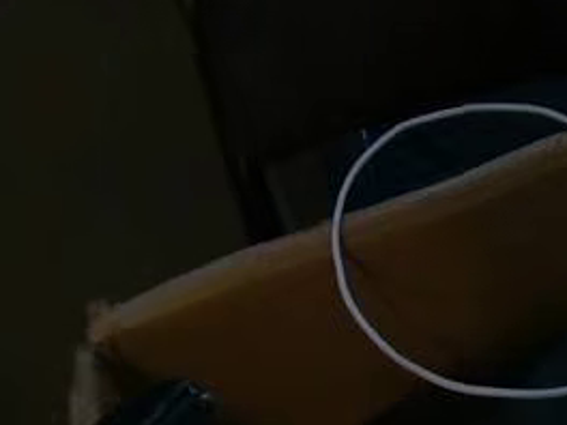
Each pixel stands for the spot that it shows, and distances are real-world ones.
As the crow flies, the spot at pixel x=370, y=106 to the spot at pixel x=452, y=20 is 6.3 cm.
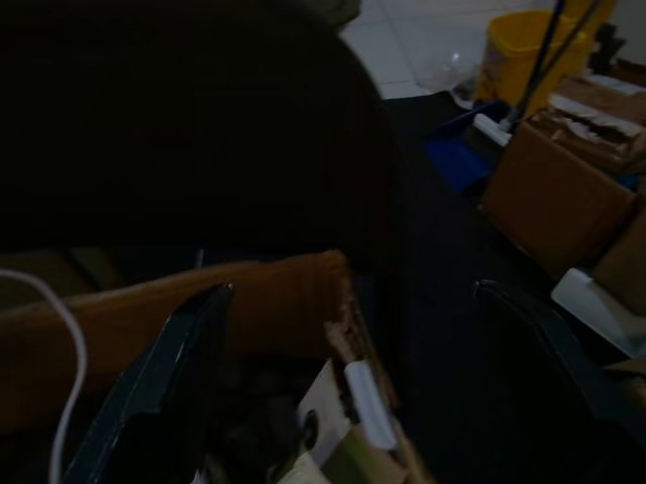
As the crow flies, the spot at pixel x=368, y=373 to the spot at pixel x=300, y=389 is 10.2 cm.
